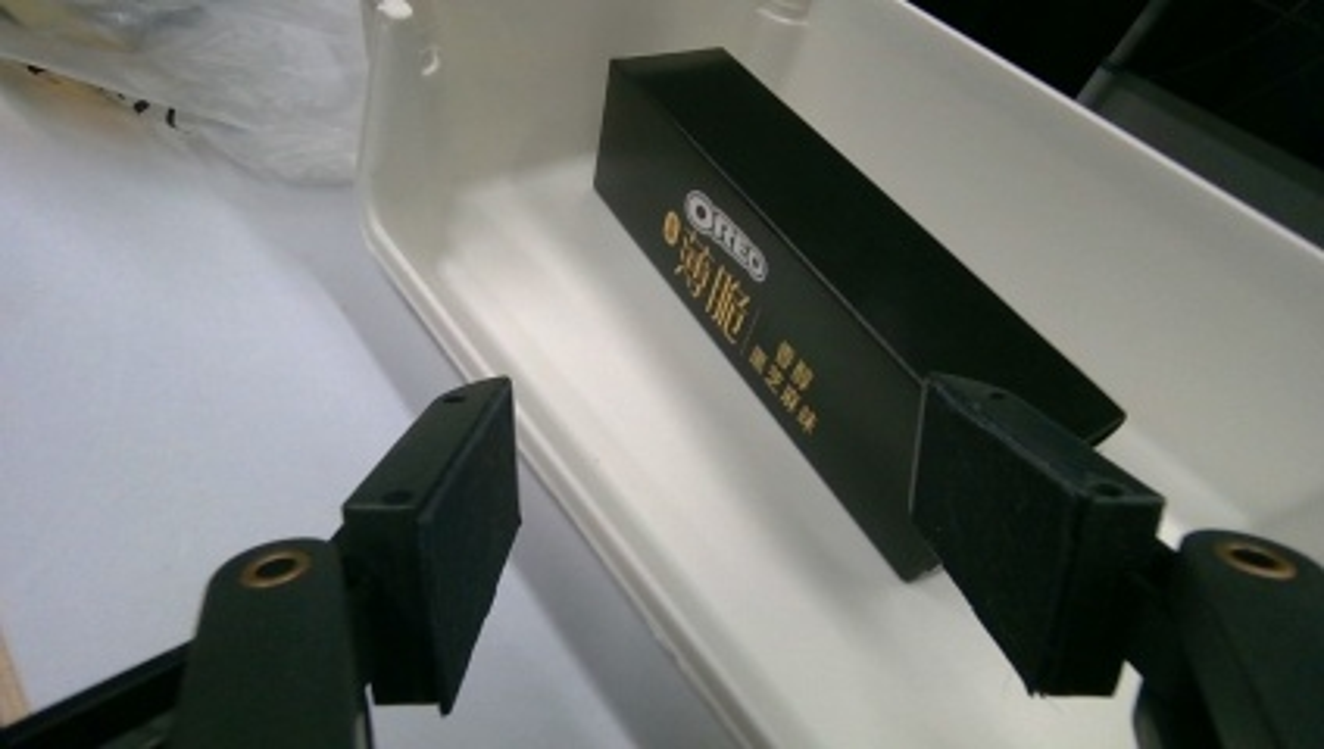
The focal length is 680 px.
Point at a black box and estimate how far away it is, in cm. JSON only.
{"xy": [838, 307], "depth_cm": 17.7}
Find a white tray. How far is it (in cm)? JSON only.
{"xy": [835, 656], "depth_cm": 17.4}
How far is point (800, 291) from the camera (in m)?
0.188
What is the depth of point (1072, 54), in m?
1.593
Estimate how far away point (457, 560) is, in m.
0.073
